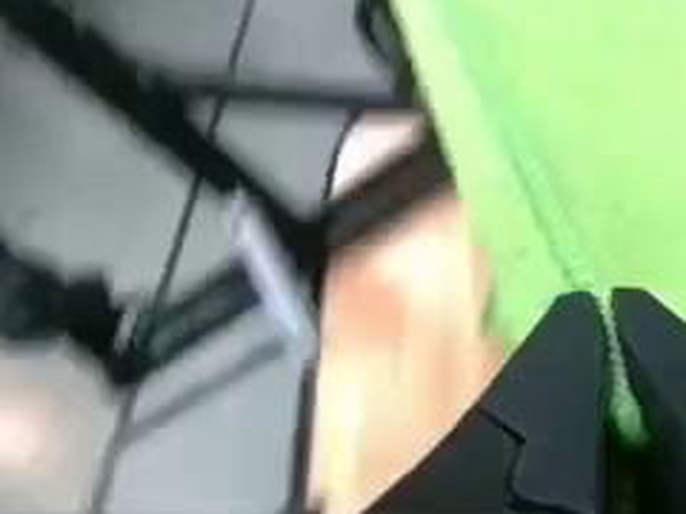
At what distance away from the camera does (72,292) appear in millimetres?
954

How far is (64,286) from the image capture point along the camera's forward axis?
3.111 feet

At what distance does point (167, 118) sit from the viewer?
74.6 centimetres

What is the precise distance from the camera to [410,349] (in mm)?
669

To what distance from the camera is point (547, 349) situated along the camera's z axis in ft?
0.284

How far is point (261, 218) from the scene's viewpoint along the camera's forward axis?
80.1cm

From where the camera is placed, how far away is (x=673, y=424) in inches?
2.82

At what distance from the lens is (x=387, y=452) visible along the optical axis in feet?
2.043

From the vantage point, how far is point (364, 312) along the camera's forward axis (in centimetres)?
73.6
